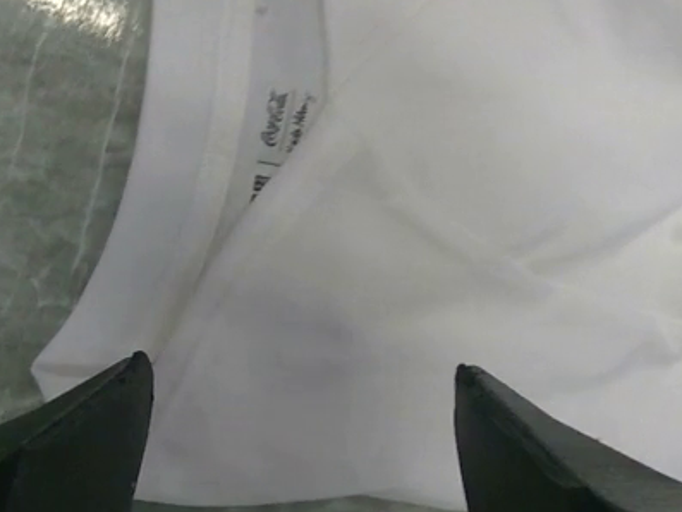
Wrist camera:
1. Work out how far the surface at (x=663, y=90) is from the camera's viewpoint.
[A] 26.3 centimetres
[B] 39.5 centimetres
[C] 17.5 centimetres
[A] 26.3 centimetres
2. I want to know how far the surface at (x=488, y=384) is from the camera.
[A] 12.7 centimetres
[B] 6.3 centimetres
[A] 12.7 centimetres
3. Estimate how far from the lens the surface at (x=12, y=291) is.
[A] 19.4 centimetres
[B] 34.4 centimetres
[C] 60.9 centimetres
[A] 19.4 centimetres
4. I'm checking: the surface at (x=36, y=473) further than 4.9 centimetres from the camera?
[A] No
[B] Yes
[B] Yes
